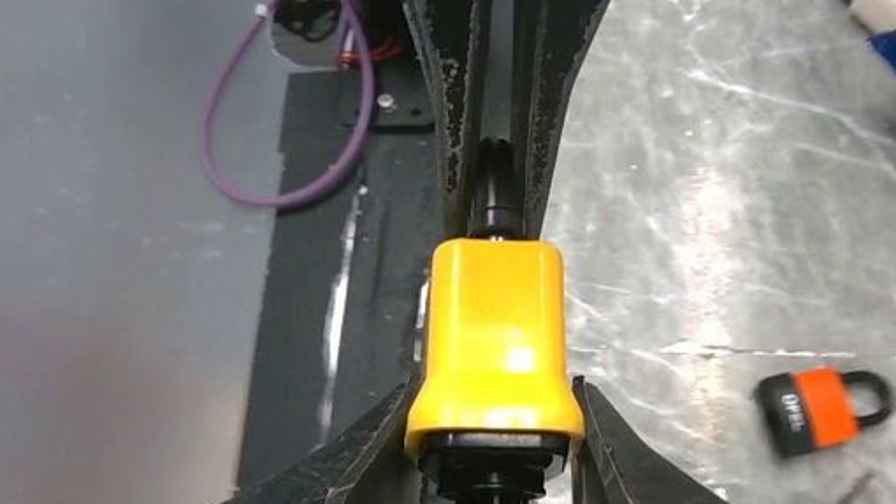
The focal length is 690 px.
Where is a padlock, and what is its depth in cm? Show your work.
Position in the image: (810, 415)
Edges: (765, 422), (888, 384)
Size in the image = sqrt((888 - 765)^2 + (422 - 384)^2) = 129 px
Physical size: about 7.6 cm
Distance = focal length * physical size / size in the image = 690 * 7.6 / 129 = 40.7 cm
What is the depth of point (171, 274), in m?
0.465
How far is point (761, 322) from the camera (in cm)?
41.9
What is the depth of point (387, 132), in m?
0.481
